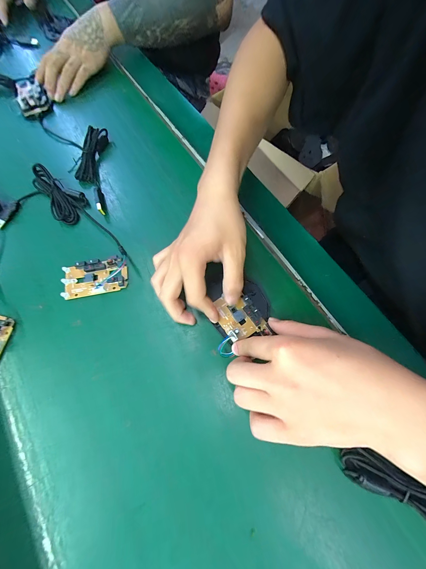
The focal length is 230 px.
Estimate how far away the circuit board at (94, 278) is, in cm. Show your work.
Edges: (61, 282), (128, 270)
Real span ≈ 8.7 cm
Span in pixels = √((128 − 61)² + (282 − 270)²) = 68 px
Depth = focal length × real span ÷ span in pixels = 230 × 8.7 ÷ 68 = 29.4 cm
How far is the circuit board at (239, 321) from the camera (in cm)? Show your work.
Edges: (215, 325), (268, 325)
Real span ≈ 6.2 cm
Span in pixels = 268 − 215 = 53 px
Depth = focal length × real span ÷ span in pixels = 230 × 6.2 ÷ 53 = 26.9 cm
